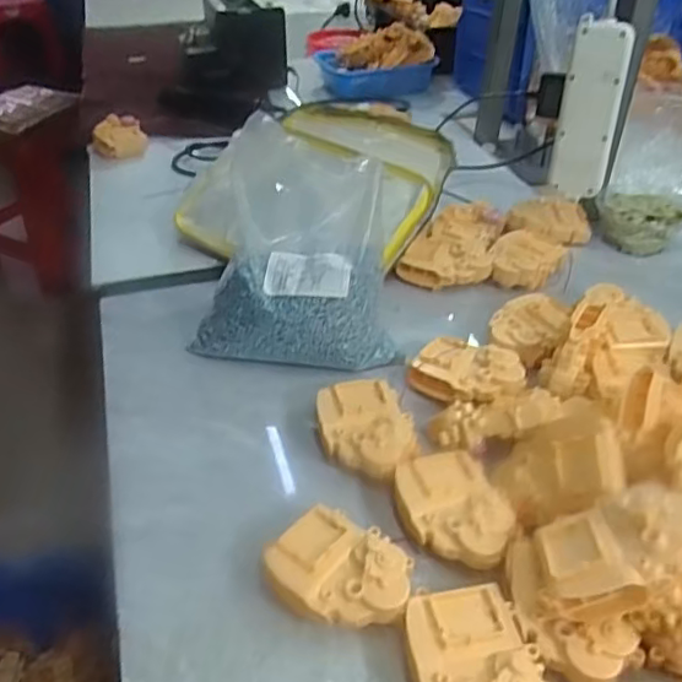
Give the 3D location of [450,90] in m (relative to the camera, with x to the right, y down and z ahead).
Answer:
(0.205, -0.469, 1.285)

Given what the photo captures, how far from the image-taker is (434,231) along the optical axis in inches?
31.98

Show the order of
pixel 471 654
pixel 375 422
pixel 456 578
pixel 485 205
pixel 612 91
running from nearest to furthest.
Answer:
pixel 471 654 → pixel 456 578 → pixel 375 422 → pixel 612 91 → pixel 485 205

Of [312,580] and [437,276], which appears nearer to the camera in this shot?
[312,580]

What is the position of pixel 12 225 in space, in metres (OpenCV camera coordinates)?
(-1.031, -0.364, 2.159)

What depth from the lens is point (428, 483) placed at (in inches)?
20.19

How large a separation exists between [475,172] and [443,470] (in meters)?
0.60

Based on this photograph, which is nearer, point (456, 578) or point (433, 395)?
point (456, 578)

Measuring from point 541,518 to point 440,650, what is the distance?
130 millimetres

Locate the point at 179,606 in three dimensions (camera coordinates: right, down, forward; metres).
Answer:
(-0.108, 0.178, 0.460)

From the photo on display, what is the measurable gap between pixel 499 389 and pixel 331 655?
263 mm

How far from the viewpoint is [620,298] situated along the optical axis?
695 mm

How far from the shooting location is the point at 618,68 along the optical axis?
0.72m

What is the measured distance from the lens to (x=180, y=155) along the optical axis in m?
1.04

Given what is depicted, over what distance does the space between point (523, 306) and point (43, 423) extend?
67.98 inches

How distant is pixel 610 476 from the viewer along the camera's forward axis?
474 mm

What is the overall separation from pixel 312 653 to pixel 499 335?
33.9 cm

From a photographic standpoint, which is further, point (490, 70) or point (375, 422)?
point (490, 70)

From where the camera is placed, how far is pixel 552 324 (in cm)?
66.1

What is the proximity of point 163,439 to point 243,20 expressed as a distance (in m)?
0.90

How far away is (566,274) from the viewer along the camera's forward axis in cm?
78.6

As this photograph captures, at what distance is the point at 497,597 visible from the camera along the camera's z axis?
0.44 metres

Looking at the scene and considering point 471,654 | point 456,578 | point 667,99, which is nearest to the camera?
point 471,654
